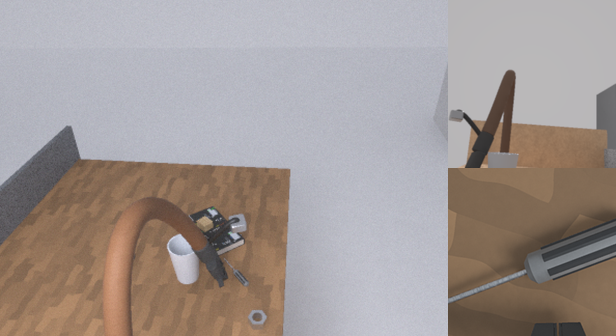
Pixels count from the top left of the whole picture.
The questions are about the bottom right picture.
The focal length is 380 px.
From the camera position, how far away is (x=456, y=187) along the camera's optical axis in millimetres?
201

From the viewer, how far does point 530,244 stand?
0.633 feet

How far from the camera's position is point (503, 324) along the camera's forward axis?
0.638 feet

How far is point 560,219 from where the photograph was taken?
0.625 feet

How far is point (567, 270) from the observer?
17.6 cm

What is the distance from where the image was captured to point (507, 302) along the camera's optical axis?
194 mm

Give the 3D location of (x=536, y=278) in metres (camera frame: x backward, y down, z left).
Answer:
(-0.178, 0.013, -0.002)

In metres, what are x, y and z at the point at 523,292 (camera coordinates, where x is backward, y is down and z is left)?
(-0.193, 0.021, 0.005)

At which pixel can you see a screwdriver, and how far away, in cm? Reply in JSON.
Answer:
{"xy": [570, 254], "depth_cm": 17.3}

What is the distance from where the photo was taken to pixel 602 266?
7.33 inches

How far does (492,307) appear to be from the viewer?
19.6 cm
